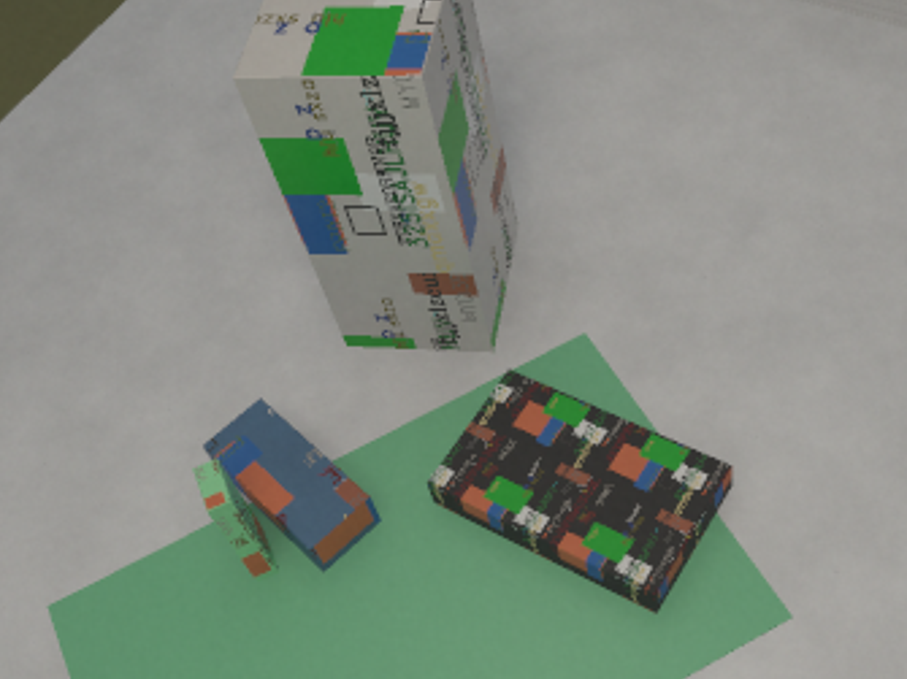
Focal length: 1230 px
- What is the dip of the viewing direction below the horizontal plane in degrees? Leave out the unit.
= 52
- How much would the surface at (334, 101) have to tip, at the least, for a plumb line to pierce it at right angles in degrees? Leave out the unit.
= 90
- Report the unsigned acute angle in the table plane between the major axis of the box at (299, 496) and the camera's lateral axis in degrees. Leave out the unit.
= 47
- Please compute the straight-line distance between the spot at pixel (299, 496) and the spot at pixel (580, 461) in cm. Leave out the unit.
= 18.5
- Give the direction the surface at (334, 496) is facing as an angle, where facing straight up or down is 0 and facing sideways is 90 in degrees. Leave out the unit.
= 0
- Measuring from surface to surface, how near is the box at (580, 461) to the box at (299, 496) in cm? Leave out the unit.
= 3.7
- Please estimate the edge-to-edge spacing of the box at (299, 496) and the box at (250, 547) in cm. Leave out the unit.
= 0.8
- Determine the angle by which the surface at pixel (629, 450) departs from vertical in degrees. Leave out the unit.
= 90
